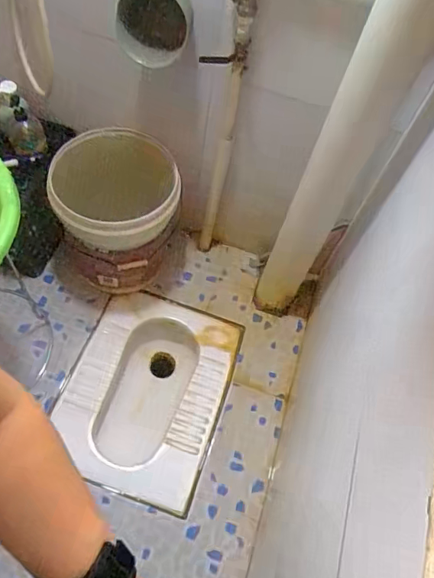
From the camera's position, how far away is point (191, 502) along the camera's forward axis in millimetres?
1124

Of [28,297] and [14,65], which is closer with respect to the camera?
[14,65]

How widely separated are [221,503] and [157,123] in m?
1.019

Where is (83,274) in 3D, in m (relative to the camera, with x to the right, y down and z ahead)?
(-0.388, -0.043, 1.349)

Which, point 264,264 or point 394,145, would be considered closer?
point 394,145

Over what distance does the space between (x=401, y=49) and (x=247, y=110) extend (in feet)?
1.319

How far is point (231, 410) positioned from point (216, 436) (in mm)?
85

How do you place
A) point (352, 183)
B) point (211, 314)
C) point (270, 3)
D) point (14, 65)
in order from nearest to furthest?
1. point (270, 3)
2. point (14, 65)
3. point (352, 183)
4. point (211, 314)

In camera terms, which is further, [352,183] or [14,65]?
[352,183]

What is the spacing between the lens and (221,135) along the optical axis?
4.161 ft

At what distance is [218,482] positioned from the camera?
115.9cm

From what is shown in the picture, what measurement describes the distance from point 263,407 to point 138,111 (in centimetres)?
90.5

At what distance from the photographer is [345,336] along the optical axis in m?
1.353

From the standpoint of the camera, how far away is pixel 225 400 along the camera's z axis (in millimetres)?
1289

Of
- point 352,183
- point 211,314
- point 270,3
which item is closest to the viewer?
point 270,3

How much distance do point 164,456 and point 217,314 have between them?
0.438m

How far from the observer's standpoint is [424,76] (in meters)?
0.901

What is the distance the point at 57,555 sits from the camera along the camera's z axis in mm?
343

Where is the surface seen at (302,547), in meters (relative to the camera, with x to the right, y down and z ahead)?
(0.201, 0.611, 1.130)

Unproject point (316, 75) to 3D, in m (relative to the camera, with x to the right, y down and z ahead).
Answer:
(0.221, -0.473, 1.015)

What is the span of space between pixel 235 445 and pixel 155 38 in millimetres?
979

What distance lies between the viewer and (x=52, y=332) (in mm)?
1321

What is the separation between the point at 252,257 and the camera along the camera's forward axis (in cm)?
147.5
